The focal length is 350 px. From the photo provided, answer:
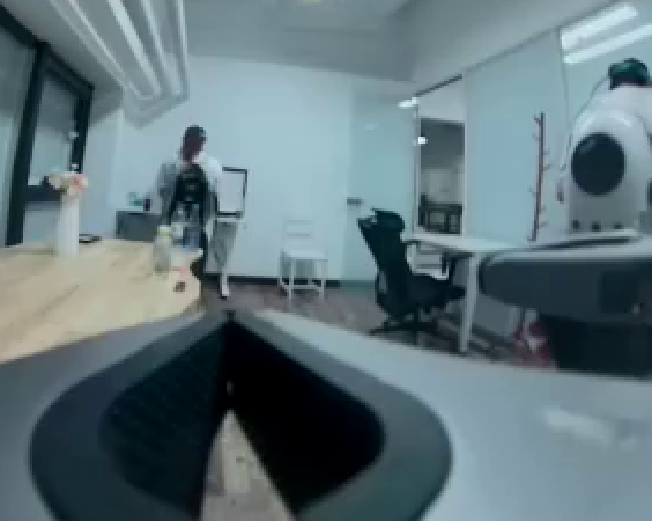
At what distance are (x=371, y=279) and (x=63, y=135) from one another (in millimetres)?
3518

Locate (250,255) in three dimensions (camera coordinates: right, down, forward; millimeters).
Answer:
(-805, -32, 3849)

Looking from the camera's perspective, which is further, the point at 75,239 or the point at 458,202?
the point at 458,202

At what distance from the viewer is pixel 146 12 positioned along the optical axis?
1.437m

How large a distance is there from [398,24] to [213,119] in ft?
9.386

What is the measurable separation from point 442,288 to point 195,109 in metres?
2.969

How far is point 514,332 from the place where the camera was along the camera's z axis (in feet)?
9.280

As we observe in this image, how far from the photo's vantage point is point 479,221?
3.298 meters

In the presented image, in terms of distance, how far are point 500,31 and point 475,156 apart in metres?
1.177

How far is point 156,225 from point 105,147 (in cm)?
92.4

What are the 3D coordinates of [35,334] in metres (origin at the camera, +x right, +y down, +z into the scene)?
(-0.532, 0.185, 0.550)

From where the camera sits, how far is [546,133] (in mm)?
2446

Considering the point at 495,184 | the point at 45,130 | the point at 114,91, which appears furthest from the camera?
the point at 495,184

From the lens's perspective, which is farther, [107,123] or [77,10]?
[107,123]

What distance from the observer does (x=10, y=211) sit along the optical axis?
4.582ft

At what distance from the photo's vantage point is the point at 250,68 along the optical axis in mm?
3506

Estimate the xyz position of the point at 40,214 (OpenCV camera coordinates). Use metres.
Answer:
(-1.866, -0.187, 1.838)

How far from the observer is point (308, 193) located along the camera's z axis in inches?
154.80

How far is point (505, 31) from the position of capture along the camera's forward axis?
8.788 ft

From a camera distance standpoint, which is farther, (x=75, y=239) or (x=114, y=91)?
(x=114, y=91)

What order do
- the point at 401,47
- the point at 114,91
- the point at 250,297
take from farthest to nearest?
the point at 401,47
the point at 250,297
the point at 114,91

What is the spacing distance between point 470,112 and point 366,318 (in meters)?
2.182

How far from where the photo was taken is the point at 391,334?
300.1cm
